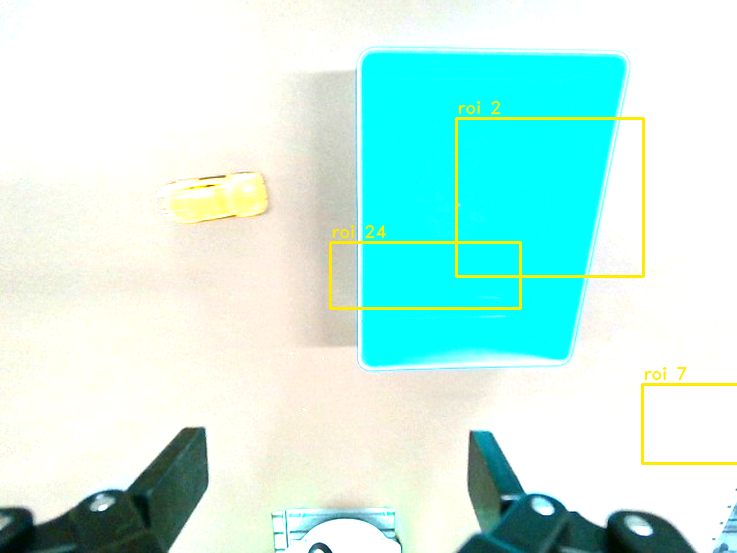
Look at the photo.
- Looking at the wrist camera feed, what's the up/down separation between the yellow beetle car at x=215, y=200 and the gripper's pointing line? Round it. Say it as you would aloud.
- up by eleven centimetres
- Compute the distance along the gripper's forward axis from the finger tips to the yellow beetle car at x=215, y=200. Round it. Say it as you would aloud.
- thirty-four centimetres
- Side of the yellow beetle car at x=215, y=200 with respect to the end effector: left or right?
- left
